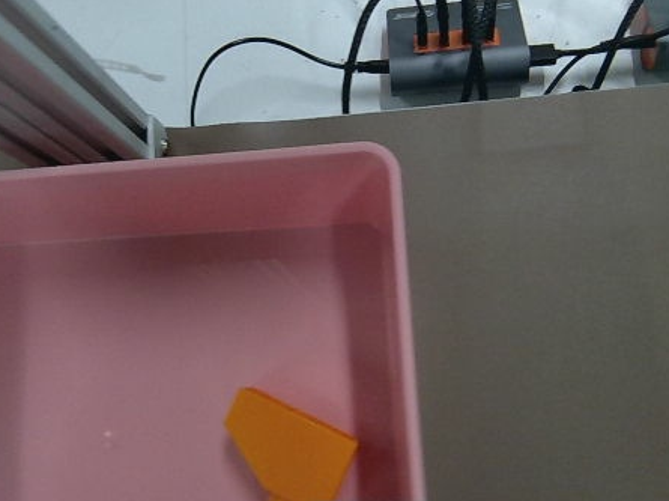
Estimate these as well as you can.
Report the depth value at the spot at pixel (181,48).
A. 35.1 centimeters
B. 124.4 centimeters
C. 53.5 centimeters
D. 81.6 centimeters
C
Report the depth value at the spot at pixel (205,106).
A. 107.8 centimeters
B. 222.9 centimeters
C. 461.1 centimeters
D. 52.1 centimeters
D
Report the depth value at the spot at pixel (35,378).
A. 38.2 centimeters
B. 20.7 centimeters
A
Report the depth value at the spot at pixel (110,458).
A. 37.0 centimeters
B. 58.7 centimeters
A
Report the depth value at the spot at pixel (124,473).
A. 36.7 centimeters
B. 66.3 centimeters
A
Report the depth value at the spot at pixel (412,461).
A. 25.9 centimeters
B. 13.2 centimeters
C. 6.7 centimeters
A
